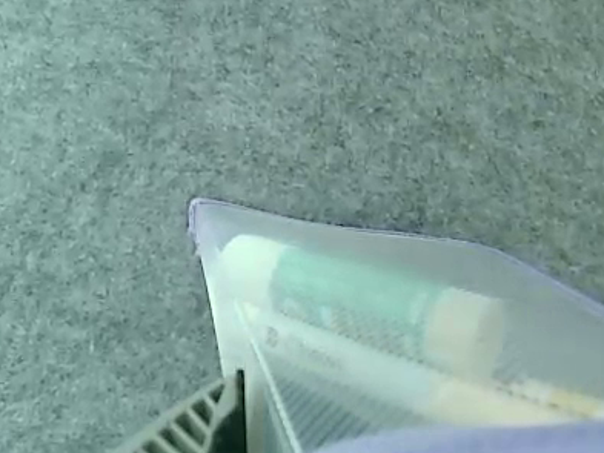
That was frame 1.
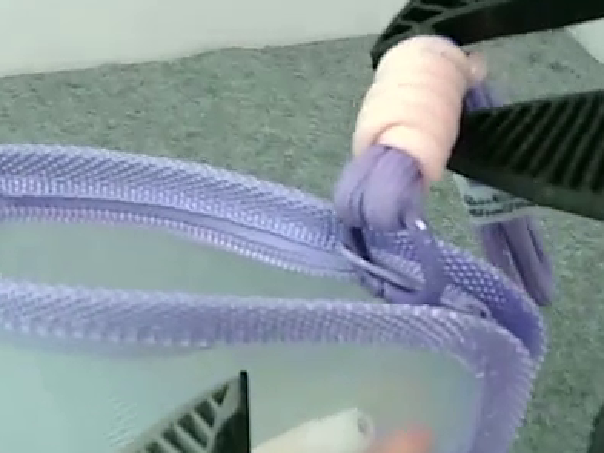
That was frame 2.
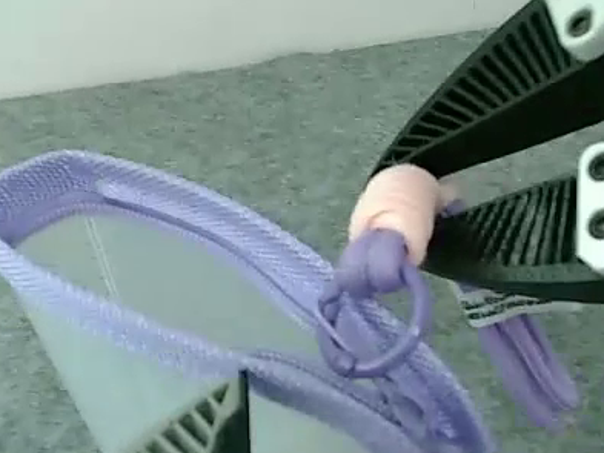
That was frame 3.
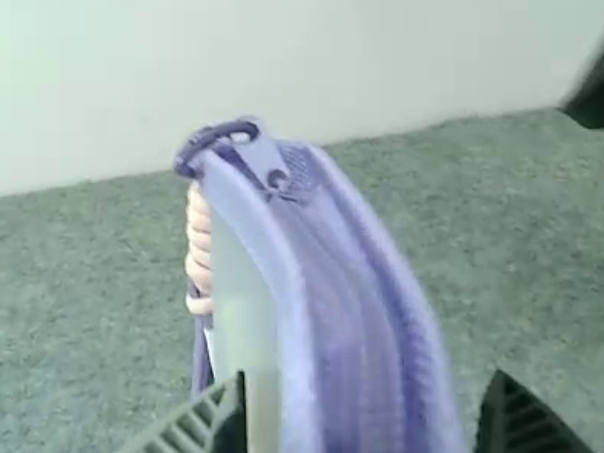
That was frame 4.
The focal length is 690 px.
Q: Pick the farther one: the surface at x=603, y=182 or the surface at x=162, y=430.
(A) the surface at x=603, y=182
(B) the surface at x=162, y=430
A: A
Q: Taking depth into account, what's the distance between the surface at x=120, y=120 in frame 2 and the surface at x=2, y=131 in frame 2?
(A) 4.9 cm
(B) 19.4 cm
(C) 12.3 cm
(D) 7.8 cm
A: D
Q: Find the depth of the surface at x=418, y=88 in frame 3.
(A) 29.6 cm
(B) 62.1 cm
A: B
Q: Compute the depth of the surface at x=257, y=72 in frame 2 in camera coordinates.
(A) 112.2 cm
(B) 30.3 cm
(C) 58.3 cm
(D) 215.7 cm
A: C
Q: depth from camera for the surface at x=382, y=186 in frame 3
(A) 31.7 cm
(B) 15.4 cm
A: B
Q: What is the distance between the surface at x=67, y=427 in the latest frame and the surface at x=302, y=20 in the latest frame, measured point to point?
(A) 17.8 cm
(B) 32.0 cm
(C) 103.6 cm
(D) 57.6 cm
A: B
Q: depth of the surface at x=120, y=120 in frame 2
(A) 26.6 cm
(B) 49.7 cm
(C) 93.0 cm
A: B
